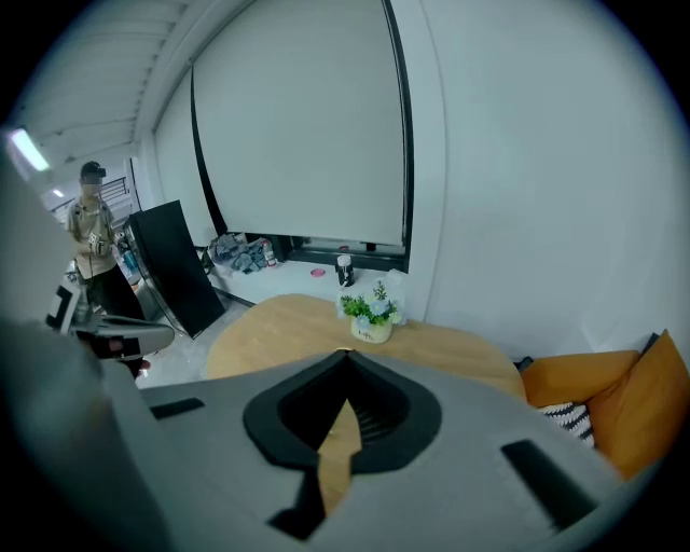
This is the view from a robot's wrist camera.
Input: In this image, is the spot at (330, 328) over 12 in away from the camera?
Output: Yes
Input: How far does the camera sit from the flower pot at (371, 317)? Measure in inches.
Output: 15.6 in
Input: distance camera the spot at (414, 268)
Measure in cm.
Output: 57.1 cm
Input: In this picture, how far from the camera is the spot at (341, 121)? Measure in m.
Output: 0.527 m
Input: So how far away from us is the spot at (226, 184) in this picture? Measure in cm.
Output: 107.5 cm
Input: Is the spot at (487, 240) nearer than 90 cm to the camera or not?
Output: Yes
